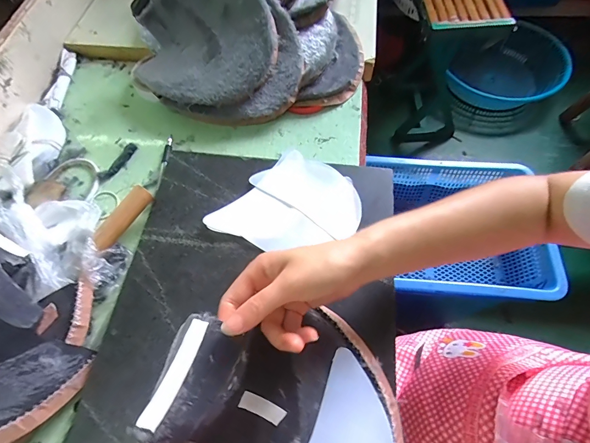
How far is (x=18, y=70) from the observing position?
49.9 centimetres

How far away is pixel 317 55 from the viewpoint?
490 mm

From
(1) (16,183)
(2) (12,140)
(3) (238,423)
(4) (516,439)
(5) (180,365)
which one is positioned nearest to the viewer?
(5) (180,365)

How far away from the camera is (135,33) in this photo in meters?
0.560

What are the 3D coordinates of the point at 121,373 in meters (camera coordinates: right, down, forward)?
(-0.172, 0.150, 0.328)

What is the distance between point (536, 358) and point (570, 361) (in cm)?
4.0

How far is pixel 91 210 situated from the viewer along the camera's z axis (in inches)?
15.19

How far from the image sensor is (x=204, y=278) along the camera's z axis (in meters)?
0.372

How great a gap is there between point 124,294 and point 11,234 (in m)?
0.145

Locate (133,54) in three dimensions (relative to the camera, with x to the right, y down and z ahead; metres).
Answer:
(-0.275, -0.285, 0.567)

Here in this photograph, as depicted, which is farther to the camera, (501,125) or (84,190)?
(501,125)

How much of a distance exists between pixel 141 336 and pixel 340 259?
229 mm

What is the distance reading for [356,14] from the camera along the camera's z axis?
57.1 centimetres

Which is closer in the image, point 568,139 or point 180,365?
point 180,365

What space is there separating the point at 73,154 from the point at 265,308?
1.351 ft

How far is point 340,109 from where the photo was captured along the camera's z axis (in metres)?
0.509

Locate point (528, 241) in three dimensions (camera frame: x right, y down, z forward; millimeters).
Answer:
(236, 20, 336)

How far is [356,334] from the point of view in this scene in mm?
332

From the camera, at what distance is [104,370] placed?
1.084 feet

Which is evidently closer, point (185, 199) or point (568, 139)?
point (185, 199)

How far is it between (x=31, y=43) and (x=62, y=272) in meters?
0.390

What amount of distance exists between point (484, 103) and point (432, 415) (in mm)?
1452

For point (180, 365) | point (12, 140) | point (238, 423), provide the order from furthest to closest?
point (12, 140), point (238, 423), point (180, 365)
